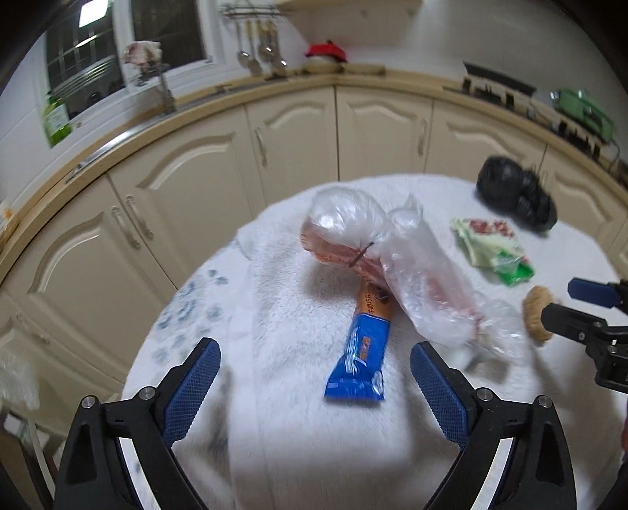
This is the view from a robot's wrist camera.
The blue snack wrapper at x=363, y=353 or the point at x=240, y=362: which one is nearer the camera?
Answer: blue snack wrapper at x=363, y=353
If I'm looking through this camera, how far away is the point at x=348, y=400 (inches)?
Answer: 5.7
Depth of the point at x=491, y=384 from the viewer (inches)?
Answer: 5.2
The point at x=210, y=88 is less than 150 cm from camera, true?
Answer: Yep.
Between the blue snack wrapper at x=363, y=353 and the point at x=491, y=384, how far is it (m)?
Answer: 0.100
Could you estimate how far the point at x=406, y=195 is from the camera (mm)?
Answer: 284
